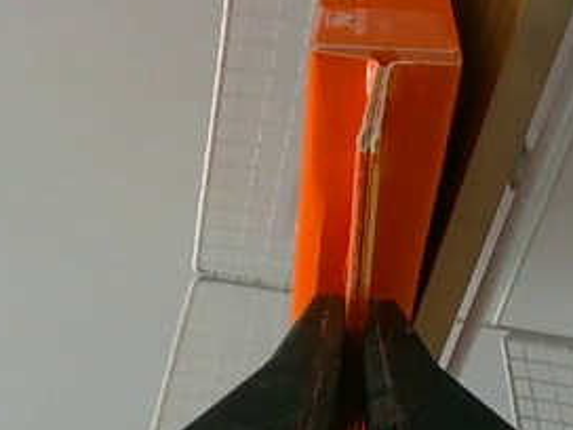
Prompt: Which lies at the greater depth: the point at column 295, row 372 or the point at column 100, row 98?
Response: the point at column 100, row 98

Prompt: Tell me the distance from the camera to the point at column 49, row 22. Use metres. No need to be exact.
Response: 0.37 m

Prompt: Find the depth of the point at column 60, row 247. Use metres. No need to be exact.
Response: 0.45 m

